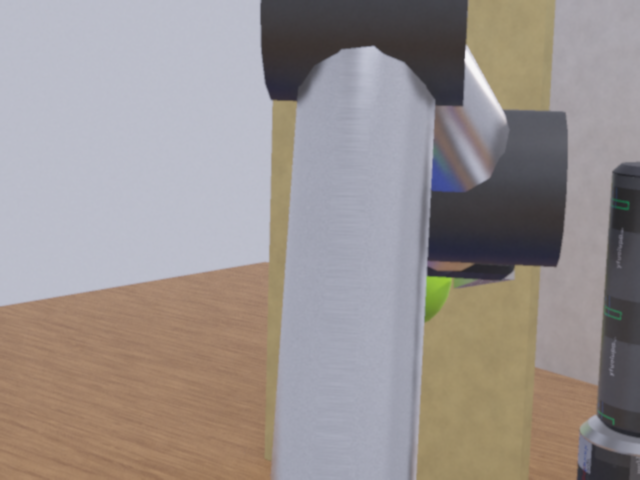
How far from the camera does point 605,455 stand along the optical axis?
55.8cm

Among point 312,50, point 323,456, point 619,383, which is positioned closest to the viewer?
point 323,456

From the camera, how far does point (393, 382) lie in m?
0.45

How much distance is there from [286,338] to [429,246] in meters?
0.12

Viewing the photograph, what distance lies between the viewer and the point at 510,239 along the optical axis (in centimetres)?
54.5

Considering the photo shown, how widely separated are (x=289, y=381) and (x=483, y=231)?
0.456 feet

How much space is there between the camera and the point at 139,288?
5939 mm

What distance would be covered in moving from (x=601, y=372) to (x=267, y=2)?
0.841 feet

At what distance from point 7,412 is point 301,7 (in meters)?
3.51

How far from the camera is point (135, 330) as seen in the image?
16.352ft

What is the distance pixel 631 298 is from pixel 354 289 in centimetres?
17.0

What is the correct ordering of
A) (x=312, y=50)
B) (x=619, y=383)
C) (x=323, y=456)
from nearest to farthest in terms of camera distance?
(x=323, y=456) → (x=312, y=50) → (x=619, y=383)

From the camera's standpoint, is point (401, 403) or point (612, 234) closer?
point (401, 403)

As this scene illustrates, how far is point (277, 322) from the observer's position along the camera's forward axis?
328.2cm

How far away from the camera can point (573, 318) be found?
4.37 m

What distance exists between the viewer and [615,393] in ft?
1.84

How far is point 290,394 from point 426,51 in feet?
0.49

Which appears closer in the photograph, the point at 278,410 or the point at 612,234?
the point at 278,410

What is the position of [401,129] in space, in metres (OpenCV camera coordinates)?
(0.034, -0.046, 0.466)

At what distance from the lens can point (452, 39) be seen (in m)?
0.46

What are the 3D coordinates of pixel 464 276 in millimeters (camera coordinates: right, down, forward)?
(90, 23, 707)

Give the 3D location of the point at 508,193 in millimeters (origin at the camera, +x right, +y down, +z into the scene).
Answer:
(89, -22, 534)

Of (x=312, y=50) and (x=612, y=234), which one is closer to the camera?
(x=312, y=50)
